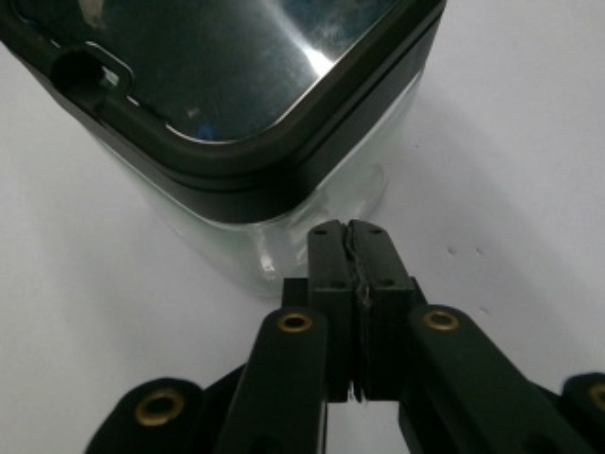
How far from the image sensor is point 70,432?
13.1cm

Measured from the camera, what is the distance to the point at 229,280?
148 millimetres

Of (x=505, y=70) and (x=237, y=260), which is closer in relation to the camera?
(x=237, y=260)

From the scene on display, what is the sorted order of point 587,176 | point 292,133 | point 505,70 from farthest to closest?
point 505,70 → point 587,176 → point 292,133

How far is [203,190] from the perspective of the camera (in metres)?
0.070

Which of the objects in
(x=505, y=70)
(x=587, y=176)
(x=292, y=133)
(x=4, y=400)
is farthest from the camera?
(x=505, y=70)

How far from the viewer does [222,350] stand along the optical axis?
139 millimetres

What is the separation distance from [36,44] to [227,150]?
0.141ft

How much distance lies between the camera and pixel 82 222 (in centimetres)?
15.9

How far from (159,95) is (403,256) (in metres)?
0.105

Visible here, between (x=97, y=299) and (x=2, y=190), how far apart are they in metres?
0.065

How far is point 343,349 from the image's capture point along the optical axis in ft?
0.255

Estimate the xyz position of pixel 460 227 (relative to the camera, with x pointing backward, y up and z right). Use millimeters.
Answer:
(-154, 0, 60)

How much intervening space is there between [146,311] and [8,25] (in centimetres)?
9.5

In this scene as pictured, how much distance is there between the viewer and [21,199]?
163 mm

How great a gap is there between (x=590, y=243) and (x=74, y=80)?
0.170 m

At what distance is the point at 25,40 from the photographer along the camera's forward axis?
0.251 ft

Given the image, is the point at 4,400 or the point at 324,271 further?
the point at 4,400

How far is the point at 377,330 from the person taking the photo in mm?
76

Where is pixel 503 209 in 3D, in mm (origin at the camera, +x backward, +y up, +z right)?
(-156, 7, 77)

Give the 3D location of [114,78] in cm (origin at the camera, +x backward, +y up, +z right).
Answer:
(-7.5, 2.7, -3.4)

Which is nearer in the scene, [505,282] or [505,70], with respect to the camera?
[505,282]

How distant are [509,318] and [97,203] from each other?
0.159 m
